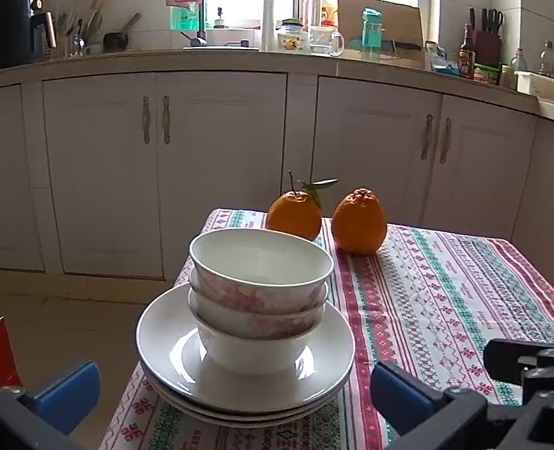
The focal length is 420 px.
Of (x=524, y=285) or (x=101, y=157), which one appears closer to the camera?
(x=524, y=285)

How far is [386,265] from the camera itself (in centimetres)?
57.4

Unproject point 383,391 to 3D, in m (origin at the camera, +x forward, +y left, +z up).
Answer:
(0.126, -0.036, -0.054)

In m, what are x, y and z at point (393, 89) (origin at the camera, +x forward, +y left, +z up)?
(1.139, -0.345, 0.399)

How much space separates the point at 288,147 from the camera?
120.4 centimetres

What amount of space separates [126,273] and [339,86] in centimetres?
91.3

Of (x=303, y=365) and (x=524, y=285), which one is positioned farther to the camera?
(x=524, y=285)

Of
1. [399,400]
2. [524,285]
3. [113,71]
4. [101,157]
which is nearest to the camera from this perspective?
[399,400]

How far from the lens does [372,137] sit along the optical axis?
1.196 meters

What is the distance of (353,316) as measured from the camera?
446 mm

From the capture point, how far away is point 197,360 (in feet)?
1.085

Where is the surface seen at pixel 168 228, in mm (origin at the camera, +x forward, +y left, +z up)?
(1287, 342, -9)

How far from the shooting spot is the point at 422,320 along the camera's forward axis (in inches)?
17.76

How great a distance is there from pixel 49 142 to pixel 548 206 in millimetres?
1587

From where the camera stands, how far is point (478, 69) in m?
1.416

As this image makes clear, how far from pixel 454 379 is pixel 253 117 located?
3.137ft

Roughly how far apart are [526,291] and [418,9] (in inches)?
54.85

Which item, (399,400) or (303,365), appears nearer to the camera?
(399,400)

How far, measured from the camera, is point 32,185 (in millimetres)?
1205

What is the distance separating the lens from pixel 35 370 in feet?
3.329

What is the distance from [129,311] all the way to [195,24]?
1093 mm

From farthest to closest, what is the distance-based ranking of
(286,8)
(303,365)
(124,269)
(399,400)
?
(286,8) → (124,269) → (303,365) → (399,400)

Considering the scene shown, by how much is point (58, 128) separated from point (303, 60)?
76.4 centimetres
